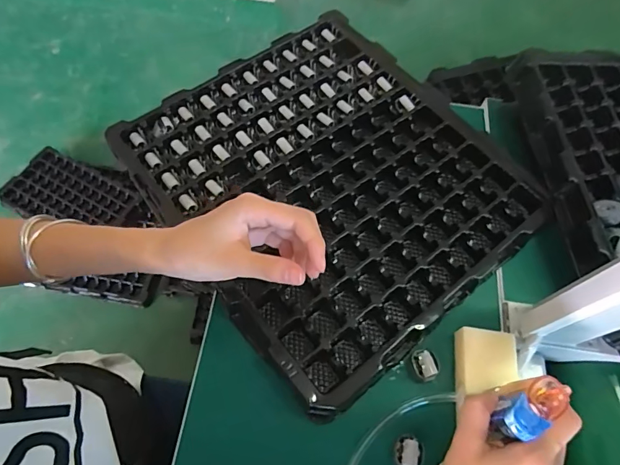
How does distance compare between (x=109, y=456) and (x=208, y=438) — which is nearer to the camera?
(x=109, y=456)

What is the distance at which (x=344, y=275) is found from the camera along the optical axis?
0.41 metres

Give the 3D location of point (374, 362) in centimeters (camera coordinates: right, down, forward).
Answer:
(5.7, 11.6, 37.2)

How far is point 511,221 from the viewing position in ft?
1.51

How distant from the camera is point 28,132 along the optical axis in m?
1.50

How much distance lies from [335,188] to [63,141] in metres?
1.39

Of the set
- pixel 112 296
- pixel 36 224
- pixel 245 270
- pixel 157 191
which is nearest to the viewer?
pixel 245 270

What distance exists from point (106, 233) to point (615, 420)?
23.63 inches

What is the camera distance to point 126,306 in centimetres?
116.7

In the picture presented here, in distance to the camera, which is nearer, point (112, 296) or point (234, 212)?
point (234, 212)

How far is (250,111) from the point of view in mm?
513

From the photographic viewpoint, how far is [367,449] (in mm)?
365

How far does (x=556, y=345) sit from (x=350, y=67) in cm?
40.4

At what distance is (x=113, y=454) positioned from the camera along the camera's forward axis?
31.2cm

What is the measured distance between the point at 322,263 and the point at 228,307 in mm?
158

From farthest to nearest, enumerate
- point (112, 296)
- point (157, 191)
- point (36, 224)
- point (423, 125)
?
point (112, 296) > point (423, 125) > point (157, 191) > point (36, 224)

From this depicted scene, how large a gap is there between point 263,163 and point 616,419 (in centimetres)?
52.4

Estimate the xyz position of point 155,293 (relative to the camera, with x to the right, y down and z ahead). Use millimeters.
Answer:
(-429, 169, 1160)

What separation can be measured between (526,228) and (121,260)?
1.299 ft

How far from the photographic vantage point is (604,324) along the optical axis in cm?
35.3

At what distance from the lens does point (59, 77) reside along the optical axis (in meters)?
1.60

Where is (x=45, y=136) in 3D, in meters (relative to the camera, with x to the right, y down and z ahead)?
(-0.950, -0.344, 1.501)

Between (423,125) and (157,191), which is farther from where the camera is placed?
(423,125)
